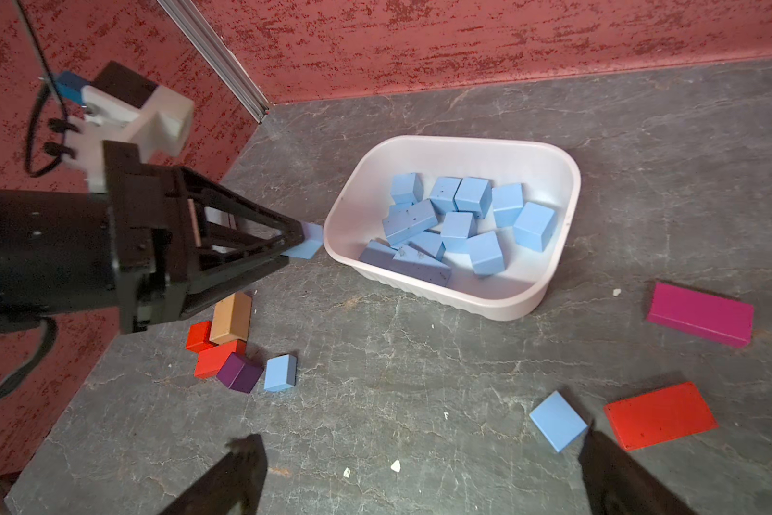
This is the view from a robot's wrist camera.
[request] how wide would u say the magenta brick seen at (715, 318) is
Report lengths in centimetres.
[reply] 3.1 centimetres
